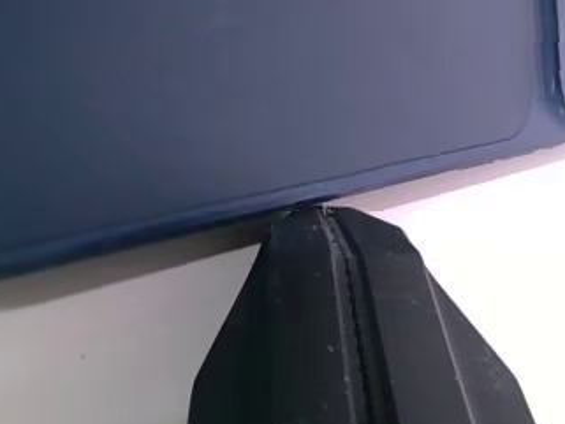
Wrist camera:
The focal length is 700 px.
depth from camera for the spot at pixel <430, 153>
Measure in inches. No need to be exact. 4 inches
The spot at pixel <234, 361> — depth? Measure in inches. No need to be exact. 3 inches
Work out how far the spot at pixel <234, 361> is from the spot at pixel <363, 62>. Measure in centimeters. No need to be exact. 5 centimeters
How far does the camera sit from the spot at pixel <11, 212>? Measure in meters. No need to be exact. 0.07 meters
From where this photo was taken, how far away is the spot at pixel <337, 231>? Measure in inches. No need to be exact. 3 inches
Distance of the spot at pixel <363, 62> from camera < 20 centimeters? yes
